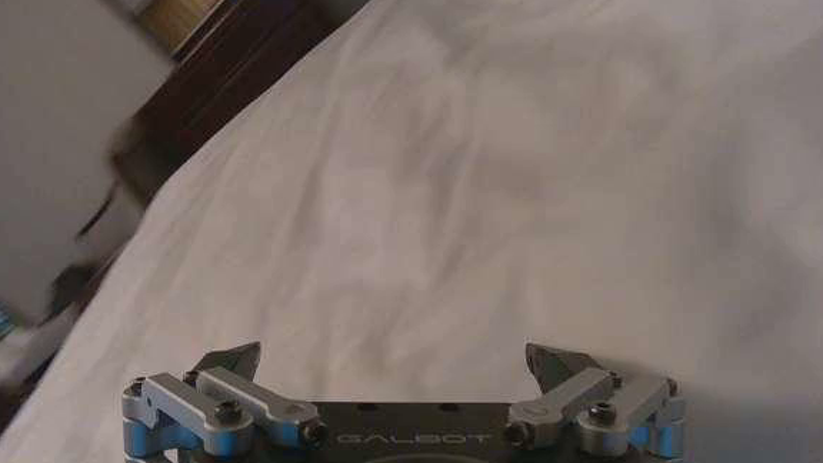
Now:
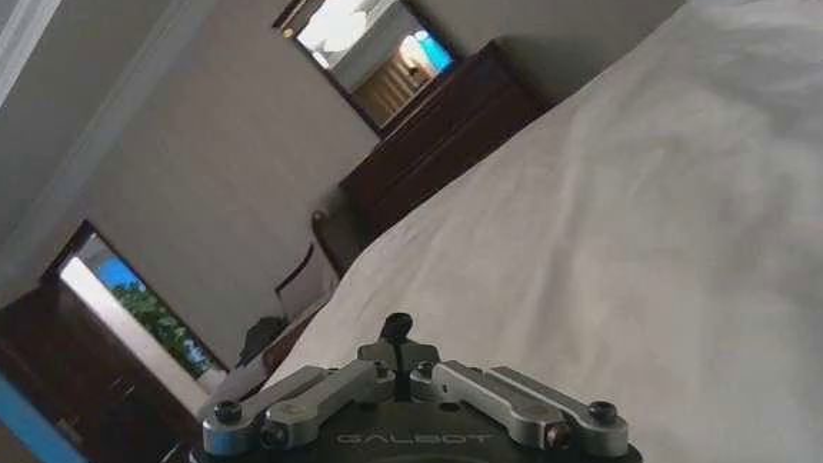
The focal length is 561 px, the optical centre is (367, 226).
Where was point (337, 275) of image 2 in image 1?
[143, 207]
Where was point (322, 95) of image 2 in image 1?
[99, 18]
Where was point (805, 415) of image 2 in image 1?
[424, 257]
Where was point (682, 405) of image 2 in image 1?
[371, 266]
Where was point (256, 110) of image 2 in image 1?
[23, 37]
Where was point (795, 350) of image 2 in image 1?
[428, 219]
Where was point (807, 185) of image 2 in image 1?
[457, 105]
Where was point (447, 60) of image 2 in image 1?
out of view
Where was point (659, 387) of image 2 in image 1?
[362, 258]
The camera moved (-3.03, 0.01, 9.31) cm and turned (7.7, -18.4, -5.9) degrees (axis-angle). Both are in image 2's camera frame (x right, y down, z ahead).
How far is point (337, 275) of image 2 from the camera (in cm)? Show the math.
In image 1: (143, 207)
Lens distortion: small
With the camera's turn undone = (143, 207) rotated by (-7.7, 18.4, 5.9) degrees = (333, 269)
Parallax in y = 269 - 275 = -6 px, too small to triangulate
Depth by eye ≈ 309.7 cm
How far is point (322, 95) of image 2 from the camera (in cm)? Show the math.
In image 1: (99, 18)
Lens distortion: small
With the camera's turn undone = (99, 18) rotated by (-7.7, 18.4, 5.9) degrees = (318, 100)
Parallax in y = 100 - 95 = 5 px, too small to triangulate
Depth by eye ≈ 354.1 cm
